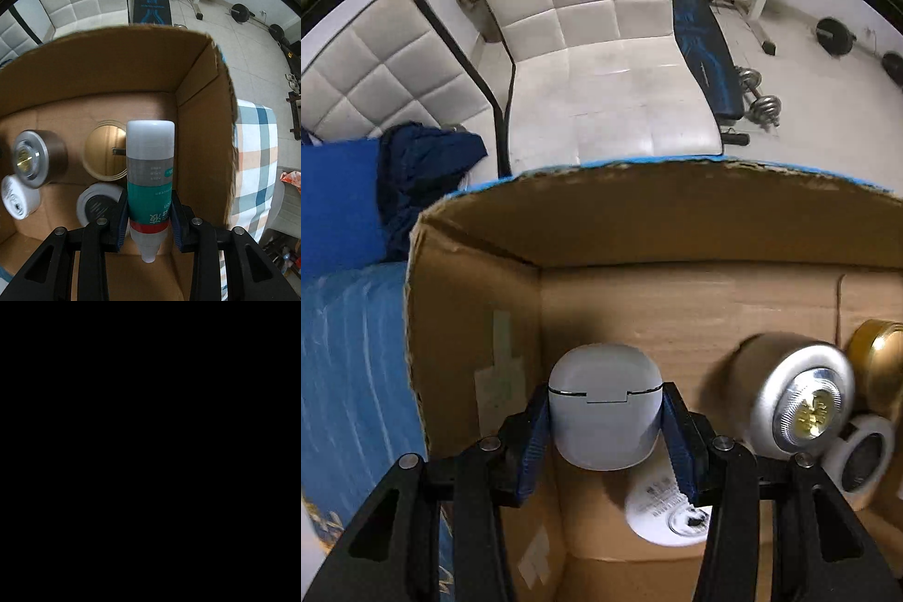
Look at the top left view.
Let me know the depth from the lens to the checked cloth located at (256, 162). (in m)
0.205 m
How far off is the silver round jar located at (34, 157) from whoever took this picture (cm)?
12.0 cm
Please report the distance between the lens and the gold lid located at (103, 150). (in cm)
15.0 cm
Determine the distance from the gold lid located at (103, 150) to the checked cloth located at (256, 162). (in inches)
9.7 in
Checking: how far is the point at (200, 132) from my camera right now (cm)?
11.8 cm
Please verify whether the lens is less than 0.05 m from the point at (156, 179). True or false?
false
